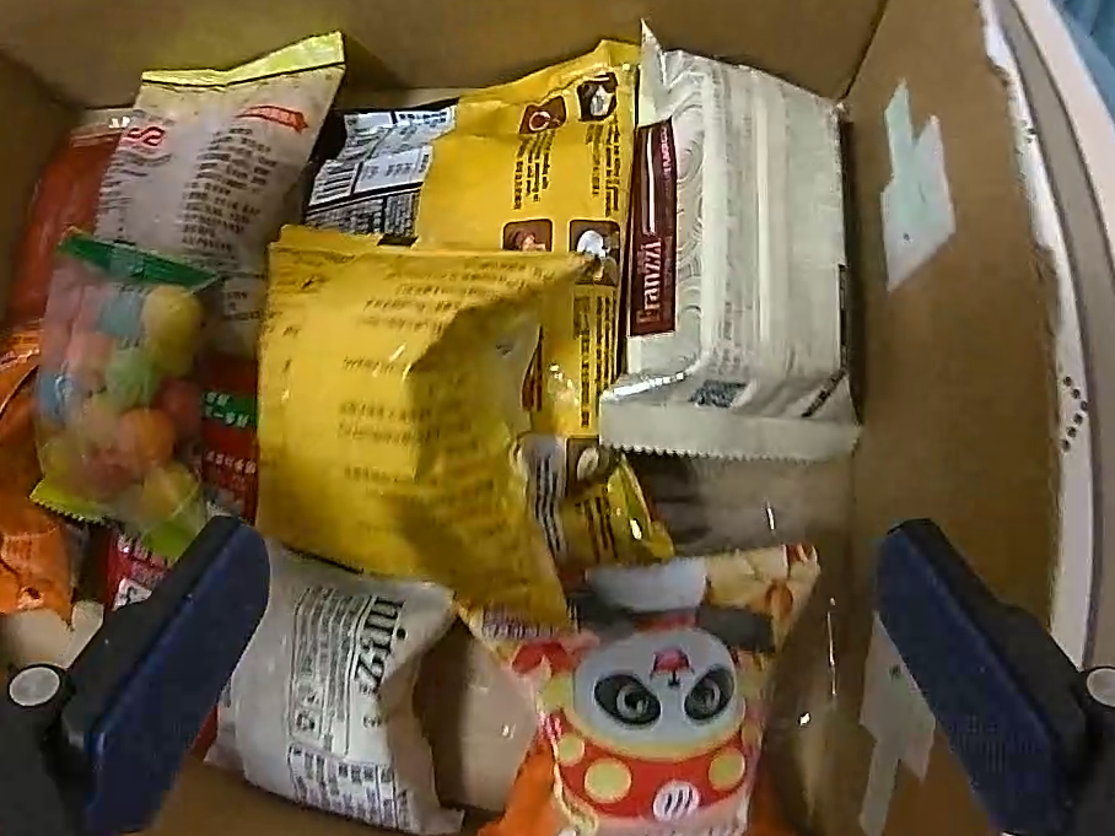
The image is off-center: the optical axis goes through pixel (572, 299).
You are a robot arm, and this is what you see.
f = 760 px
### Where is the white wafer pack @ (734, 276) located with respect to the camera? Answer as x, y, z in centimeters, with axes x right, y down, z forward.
(3.9, -0.8, 17.4)

